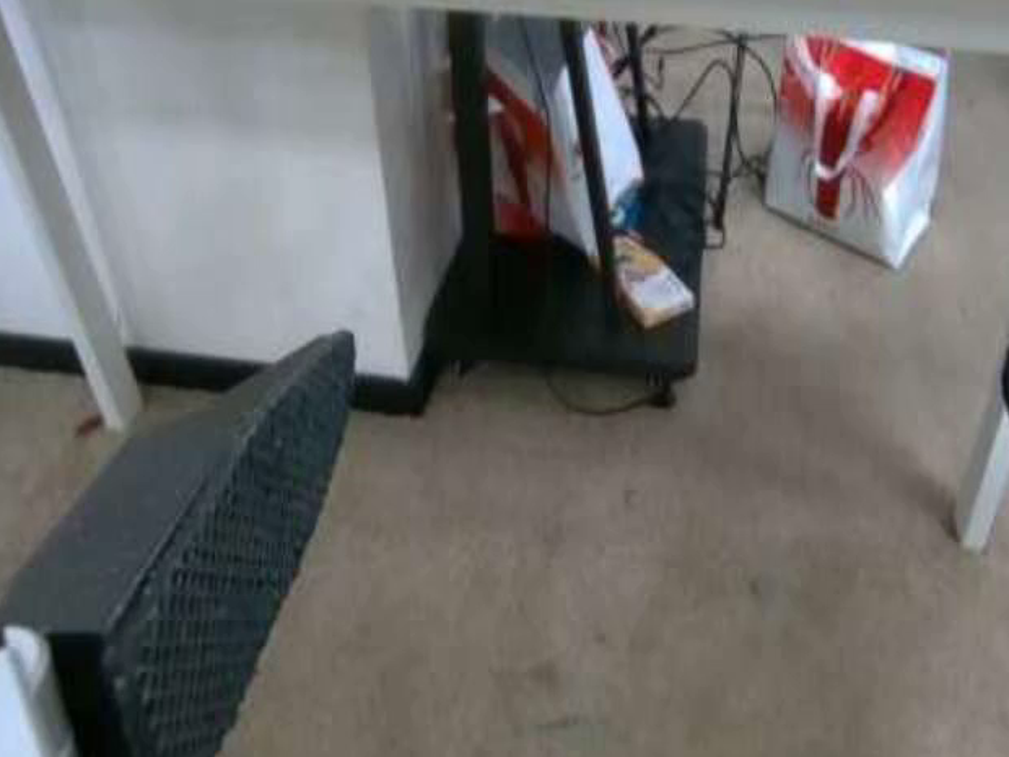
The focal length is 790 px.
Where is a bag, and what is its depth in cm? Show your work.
Position in the image: (863, 103)
Edge pixels: (775, 138), (938, 162)
Apparent size = √((938 − 775)² + (162 − 138)²) = 165 px
True size ≈ 30.7 cm
Depth = focal length × true size / apparent size = 790 × 30.7 / 165 = 147.0 cm
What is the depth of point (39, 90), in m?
1.031
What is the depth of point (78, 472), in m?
1.106
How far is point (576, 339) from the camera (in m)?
1.204
